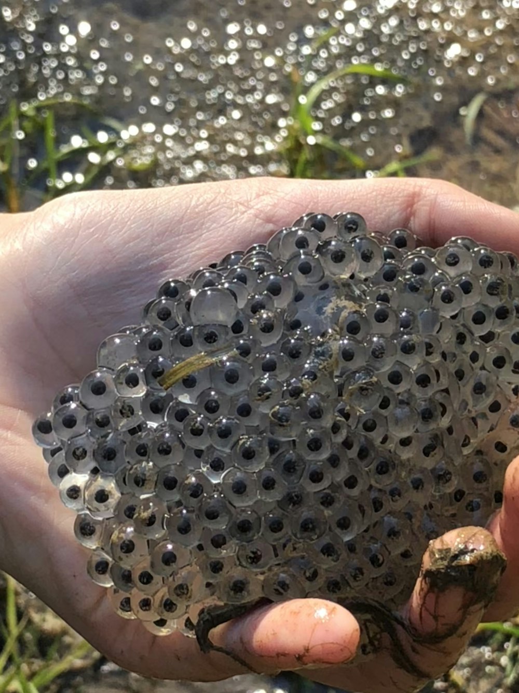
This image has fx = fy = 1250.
camera depth of the green grass blade at 348,71 (mm): 475
